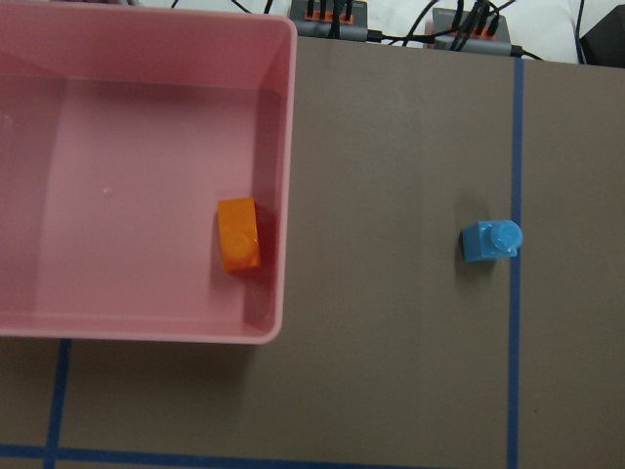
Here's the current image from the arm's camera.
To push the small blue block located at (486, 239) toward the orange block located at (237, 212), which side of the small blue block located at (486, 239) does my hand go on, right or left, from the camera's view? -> Right.
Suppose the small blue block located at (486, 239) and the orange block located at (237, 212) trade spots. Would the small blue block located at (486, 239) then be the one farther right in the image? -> No.
